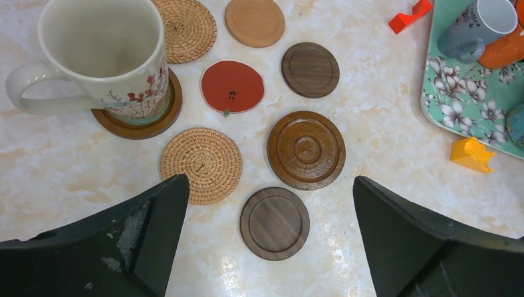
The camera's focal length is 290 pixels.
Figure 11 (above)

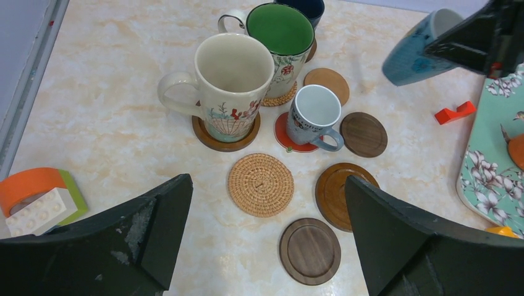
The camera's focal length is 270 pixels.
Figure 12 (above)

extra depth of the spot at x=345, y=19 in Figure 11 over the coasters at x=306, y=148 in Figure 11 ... 72 millimetres.
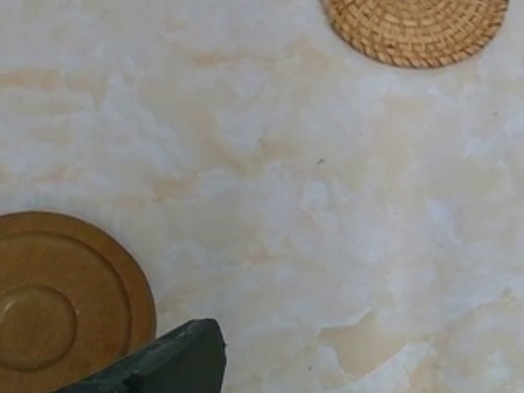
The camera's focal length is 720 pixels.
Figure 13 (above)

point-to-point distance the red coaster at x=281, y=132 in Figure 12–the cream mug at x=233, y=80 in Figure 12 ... 120 millimetres.
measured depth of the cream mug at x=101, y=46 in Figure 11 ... 295 millimetres.
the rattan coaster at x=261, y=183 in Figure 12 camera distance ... 401 millimetres.
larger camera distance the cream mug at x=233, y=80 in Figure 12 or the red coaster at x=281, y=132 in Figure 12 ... The red coaster.
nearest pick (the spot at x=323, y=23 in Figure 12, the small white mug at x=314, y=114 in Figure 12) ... The small white mug at x=314, y=114 in Figure 12.
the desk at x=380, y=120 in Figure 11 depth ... 433 millimetres.
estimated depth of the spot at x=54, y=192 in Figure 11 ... 329 millimetres.
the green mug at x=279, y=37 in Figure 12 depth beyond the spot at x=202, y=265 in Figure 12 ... 78 millimetres.
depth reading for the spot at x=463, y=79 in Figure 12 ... 597 millimetres.
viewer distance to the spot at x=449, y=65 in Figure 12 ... 345 millimetres.
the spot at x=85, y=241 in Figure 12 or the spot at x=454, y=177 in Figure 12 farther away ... The spot at x=454, y=177 in Figure 12.
